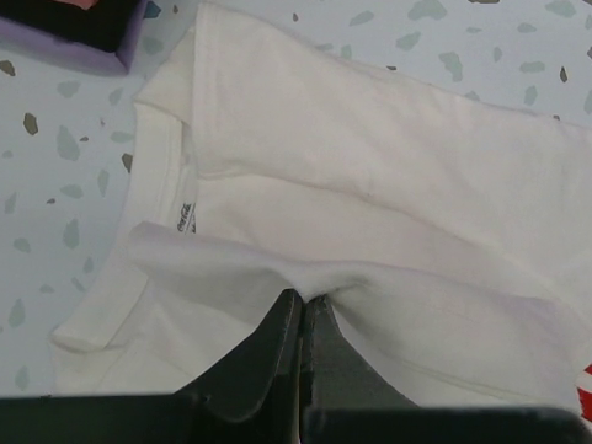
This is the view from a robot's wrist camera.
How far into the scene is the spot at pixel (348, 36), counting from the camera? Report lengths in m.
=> 0.279
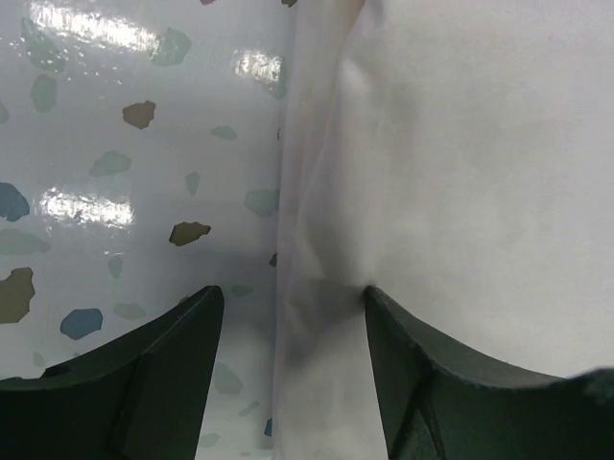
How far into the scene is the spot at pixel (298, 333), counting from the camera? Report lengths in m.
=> 0.144
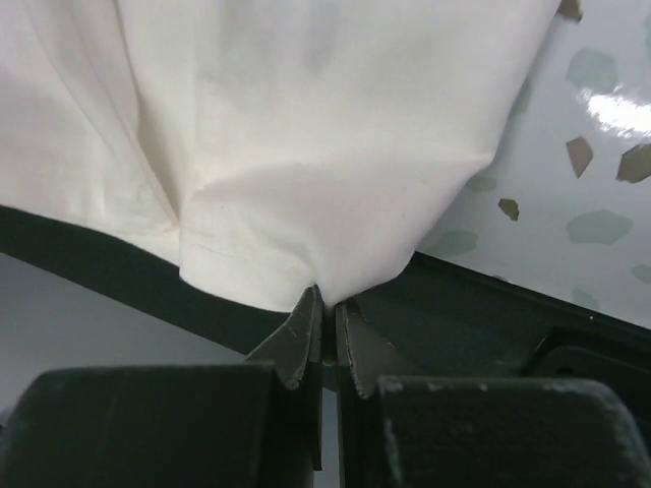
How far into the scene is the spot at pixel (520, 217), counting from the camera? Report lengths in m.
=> 0.148
